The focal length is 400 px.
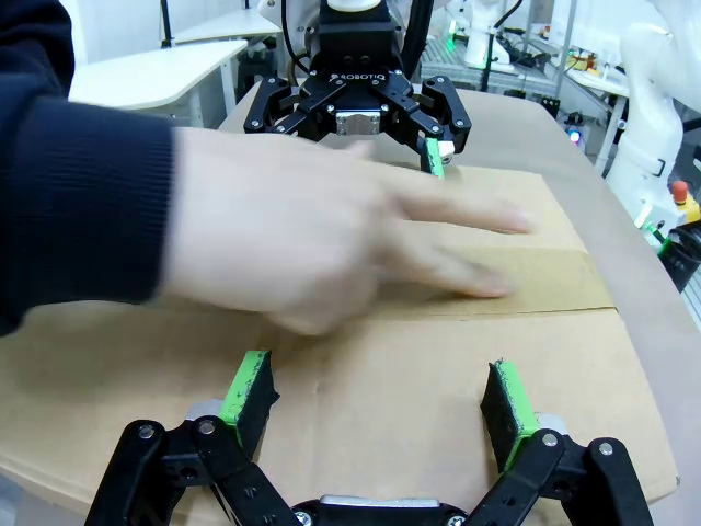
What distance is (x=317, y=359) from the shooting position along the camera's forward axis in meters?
0.155

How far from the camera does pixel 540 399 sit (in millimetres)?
139

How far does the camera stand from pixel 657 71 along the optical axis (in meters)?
0.443

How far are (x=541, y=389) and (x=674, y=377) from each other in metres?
0.255

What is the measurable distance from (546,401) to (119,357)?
0.178 meters

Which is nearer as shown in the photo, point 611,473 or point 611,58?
point 611,473

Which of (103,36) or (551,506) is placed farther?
(103,36)

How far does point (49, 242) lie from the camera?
0.099 m

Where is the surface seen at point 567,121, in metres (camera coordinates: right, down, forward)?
(1.029, -0.702, 1.600)

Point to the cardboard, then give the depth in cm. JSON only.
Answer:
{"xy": [372, 384], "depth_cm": 14.6}

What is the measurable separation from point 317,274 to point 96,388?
0.106m

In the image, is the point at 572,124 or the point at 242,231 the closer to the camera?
the point at 242,231

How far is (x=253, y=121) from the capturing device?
0.246 metres

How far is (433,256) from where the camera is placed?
0.171 m

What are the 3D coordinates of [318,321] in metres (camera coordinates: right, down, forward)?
(-0.013, 0.020, 0.150)

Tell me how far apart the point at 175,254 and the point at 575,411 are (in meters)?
0.158

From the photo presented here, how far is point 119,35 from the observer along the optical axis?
134.7 centimetres

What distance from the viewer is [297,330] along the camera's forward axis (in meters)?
0.151
